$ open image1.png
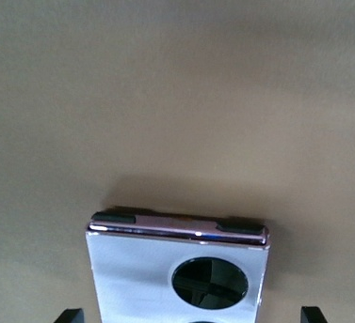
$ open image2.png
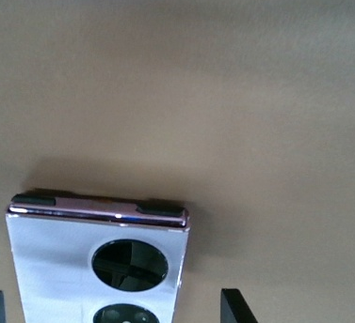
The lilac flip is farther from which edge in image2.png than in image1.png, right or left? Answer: right
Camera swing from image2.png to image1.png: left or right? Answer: left
